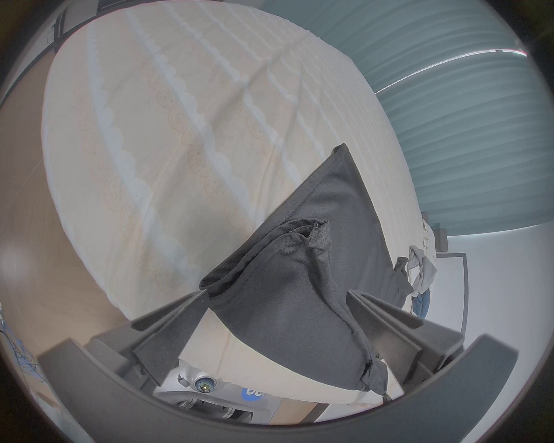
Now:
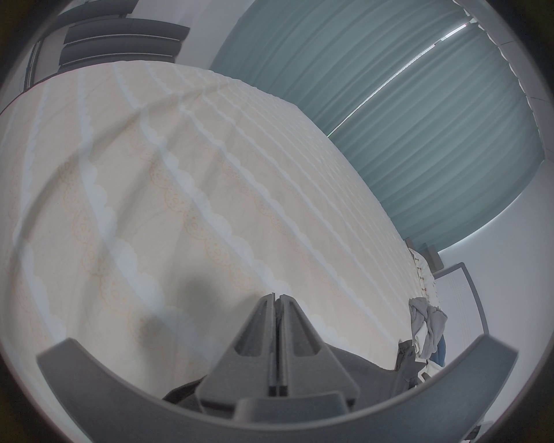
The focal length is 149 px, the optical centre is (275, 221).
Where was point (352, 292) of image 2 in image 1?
[376, 189]
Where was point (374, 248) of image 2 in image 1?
[394, 185]
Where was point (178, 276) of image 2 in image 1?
[318, 131]
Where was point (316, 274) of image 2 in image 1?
[361, 165]
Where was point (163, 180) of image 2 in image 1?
[305, 93]
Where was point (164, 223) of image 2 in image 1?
[311, 111]
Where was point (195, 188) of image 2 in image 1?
[317, 102]
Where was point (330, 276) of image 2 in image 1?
[367, 172]
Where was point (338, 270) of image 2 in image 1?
[371, 173]
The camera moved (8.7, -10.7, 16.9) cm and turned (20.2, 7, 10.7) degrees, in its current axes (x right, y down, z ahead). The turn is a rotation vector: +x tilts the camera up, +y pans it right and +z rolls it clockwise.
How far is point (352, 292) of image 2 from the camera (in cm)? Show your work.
Same point in image 1: (376, 189)
Lens distortion: too large to triangulate
Depth by eye ≈ 20.2 cm
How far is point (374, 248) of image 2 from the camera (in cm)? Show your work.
Same point in image 1: (394, 185)
Lens distortion: too large to triangulate
Depth by eye ≈ 36.4 cm
